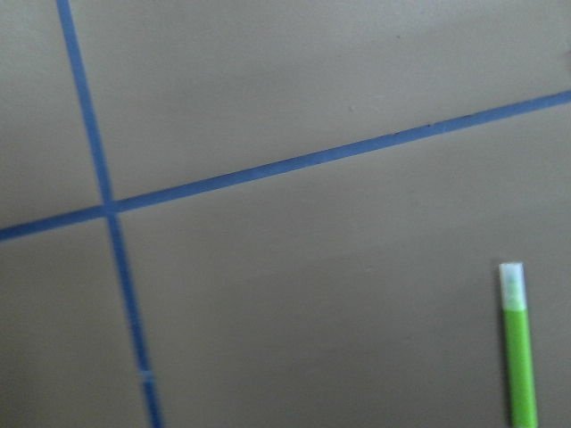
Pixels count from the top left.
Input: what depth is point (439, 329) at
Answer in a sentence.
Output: From where the picture was taken, point (439, 329) is about 33.6 centimetres away.
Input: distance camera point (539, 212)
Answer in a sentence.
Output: Looking through the camera, point (539, 212) is about 34.2 centimetres away.
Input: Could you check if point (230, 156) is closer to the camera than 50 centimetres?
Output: Yes
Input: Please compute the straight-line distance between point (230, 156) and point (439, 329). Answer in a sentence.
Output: distance from point (230, 156) to point (439, 329) is roughly 22.0 centimetres
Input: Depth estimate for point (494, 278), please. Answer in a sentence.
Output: Looking through the camera, point (494, 278) is about 33.9 centimetres away.
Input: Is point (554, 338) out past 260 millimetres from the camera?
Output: Yes
